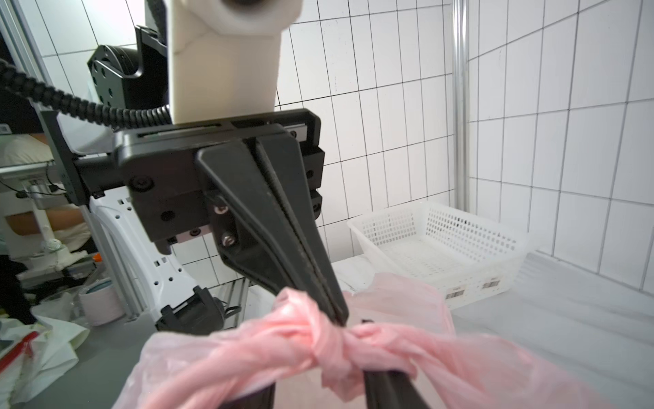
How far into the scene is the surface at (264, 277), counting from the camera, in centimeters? 10.7
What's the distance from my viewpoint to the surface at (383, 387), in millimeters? 61
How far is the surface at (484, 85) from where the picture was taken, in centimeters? 63.8
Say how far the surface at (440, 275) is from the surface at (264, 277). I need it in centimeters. 35.0
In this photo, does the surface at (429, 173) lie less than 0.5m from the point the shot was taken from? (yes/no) no
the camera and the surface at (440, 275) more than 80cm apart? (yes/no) no
